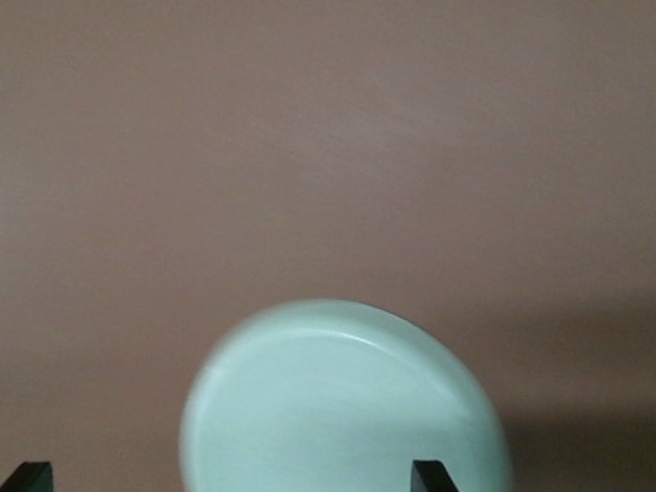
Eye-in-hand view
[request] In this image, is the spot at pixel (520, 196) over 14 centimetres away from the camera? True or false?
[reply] True
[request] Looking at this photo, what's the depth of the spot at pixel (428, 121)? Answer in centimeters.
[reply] 31.3 centimetres
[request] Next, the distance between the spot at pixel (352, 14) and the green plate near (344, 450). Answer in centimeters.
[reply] 22.9 centimetres
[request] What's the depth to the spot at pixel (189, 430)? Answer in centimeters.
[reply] 34.8 centimetres
